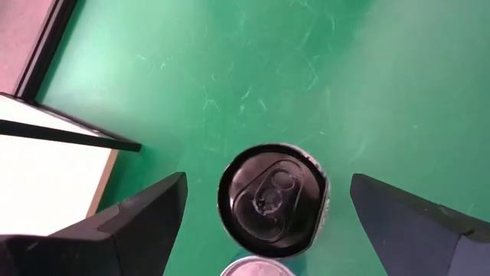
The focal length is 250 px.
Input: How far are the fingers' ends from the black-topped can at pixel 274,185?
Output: 0.2 inches
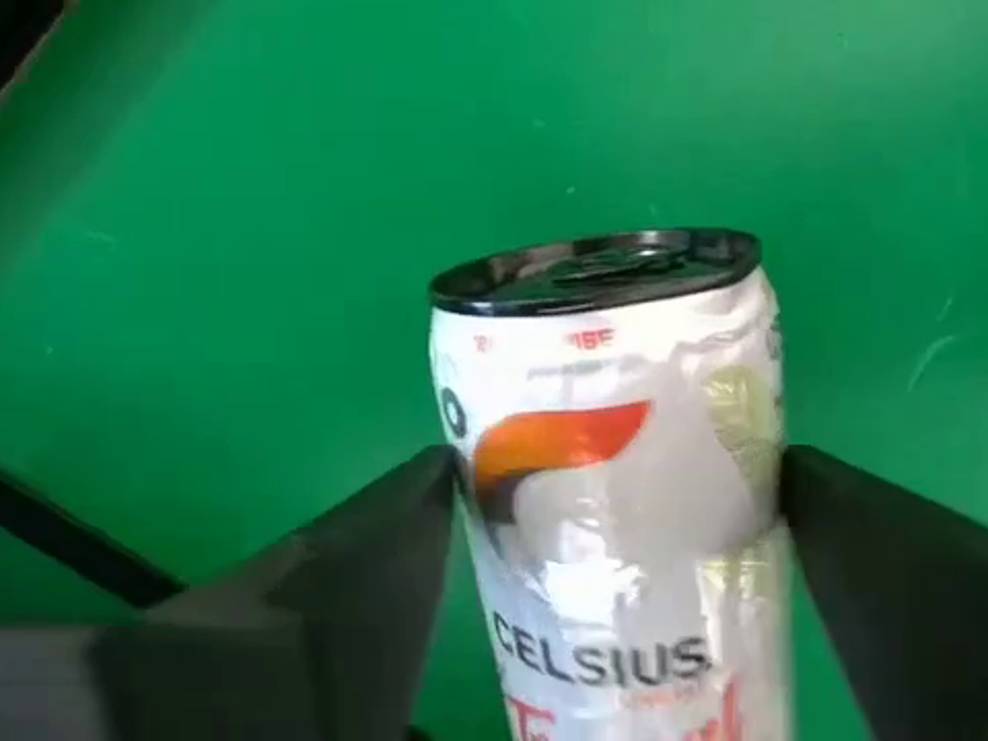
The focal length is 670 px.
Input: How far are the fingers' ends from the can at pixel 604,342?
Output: 1.4 inches
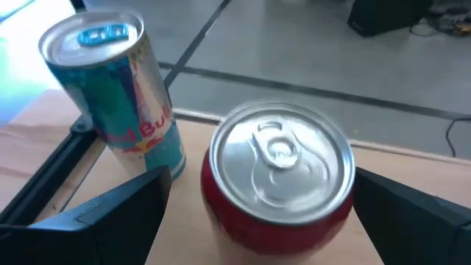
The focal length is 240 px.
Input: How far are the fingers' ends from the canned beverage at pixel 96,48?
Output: 4.0 inches
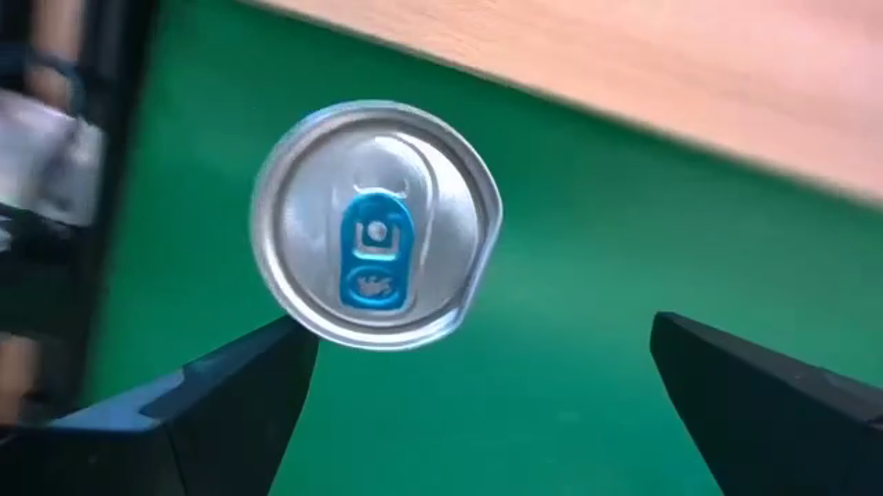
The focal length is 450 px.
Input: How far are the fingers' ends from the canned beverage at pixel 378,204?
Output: 1.7 inches
